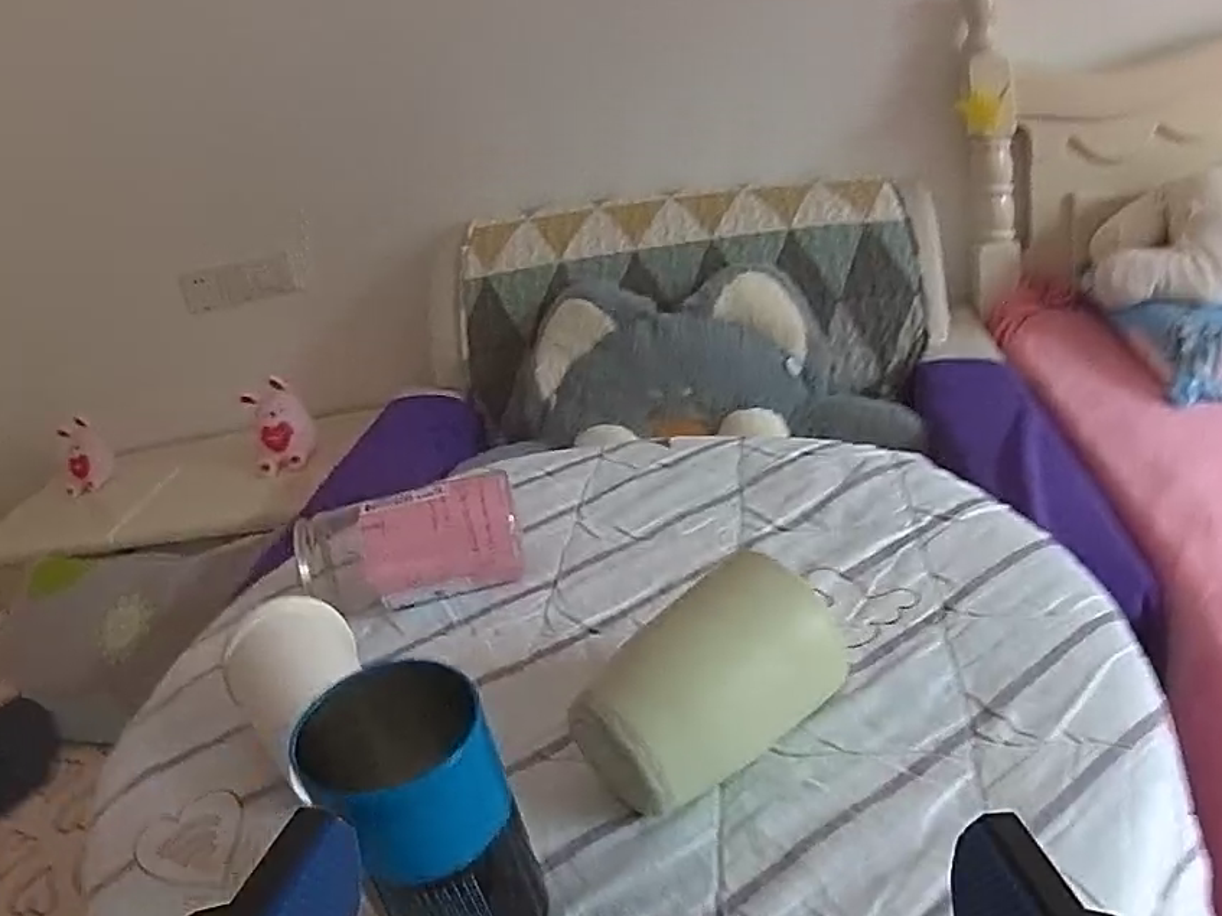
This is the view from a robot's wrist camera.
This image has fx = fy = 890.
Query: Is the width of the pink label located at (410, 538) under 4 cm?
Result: no
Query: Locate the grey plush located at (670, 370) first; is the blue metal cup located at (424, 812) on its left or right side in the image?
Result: left
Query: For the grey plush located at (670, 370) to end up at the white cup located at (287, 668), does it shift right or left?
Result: left
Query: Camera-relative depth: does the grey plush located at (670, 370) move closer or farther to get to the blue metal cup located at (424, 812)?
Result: closer
